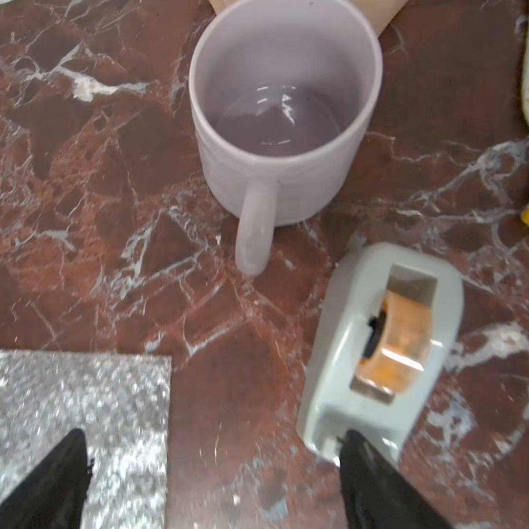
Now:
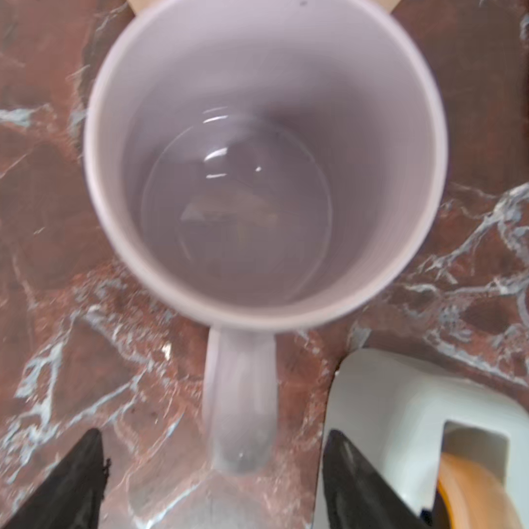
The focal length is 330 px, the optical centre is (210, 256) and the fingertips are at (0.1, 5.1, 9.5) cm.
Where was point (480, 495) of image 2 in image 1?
[408, 306]
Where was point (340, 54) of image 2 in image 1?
[335, 33]
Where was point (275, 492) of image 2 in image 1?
[283, 340]
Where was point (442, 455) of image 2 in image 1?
[388, 286]
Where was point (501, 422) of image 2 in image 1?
[435, 270]
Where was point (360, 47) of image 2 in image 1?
[344, 28]
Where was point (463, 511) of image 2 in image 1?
[394, 313]
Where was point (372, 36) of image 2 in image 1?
[350, 22]
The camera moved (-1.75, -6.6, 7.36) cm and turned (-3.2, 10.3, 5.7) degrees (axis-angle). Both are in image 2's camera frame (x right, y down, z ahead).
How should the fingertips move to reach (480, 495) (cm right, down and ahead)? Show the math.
Match in image 1: (408, 306)
Lens distortion: small
Without the rotation = (408, 306) rotated by (3.2, -10.3, -5.7) degrees = (336, 269)
Shift in y = 269 - 495 = -226 px
Pixels from centre = 269 - 256 = 13 px
Depth = (focal length · move down - pixels from centre · move ahead) / shift = (330 · (-6.6) - 13 · 7.36) / (-226) = (-2178 - 95.68) / (-226) = -2273.68 / (-226) = 10.1 cm
Right of the camera ≈ 8.3 cm
Down from the camera ≈ 6.8 cm
Offset = (right, down, depth) - fingertips = (8.3, 6.8, 10.1) - (0.1, 5.1, 9.5) = (8.2, 1.7, 0.6) cm
Between the fingers? no
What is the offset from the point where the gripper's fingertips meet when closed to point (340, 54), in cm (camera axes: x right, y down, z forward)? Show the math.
Match in image 1: (335, 33)
Lens distortion: small
Without the rotation = (335, 33) rotated by (3.2, -10.3, -5.7) degrees = (251, 7)
Shift in x = 251 - 340 = -89 px
Pixels from centre = 251 - 210 = 41 px
Depth = (focal length · move right - pixels from centre · move ahead) / shift = (330 · (-1.75) - 41 · 7.36) / (-89) = (-577.5 - 301.76) / (-89) = -879.26 / (-89) = 9.9 cm
Right of the camera ≈ 3.9 cm
Down from the camera ≈ -5.6 cm
Offset = (right, down, depth) - fingertips = (3.9, -5.6, 9.9) - (0.1, 5.1, 9.5) = (3.8, -10.7, 0.4) cm
Between the fingers? no
